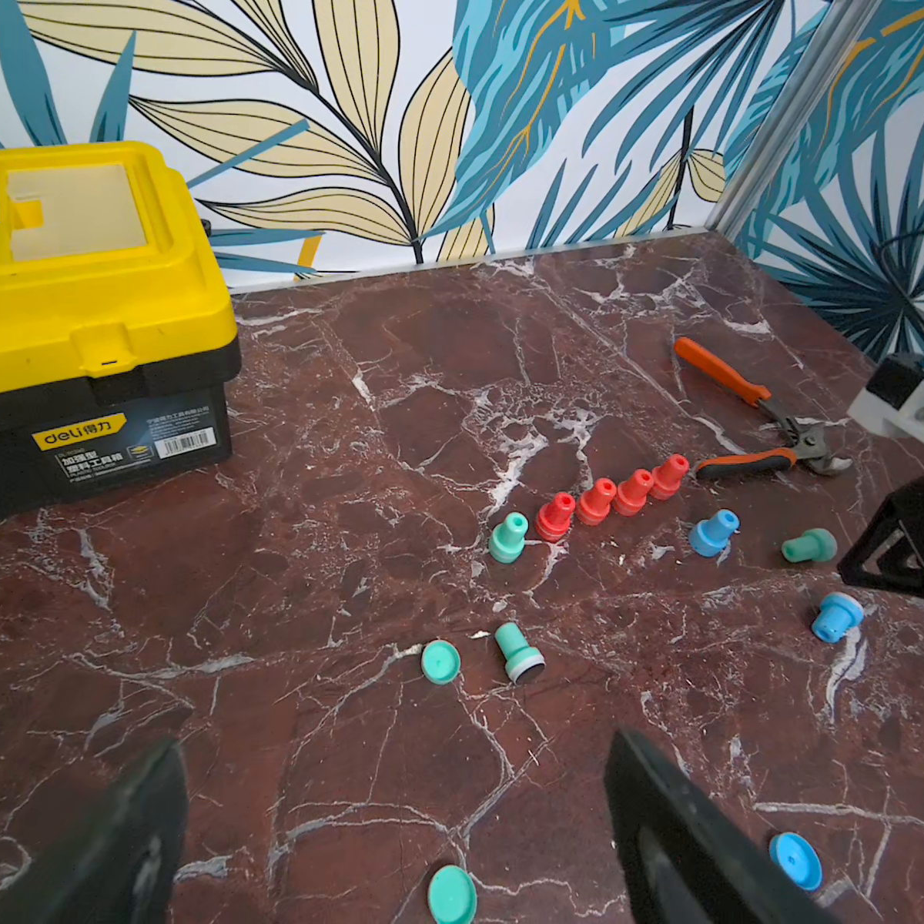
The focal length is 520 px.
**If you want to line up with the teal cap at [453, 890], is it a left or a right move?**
right

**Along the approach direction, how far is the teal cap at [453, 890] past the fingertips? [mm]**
94

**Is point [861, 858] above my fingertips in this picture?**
no

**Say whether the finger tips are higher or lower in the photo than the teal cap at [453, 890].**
higher

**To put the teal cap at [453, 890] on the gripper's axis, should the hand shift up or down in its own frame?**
down

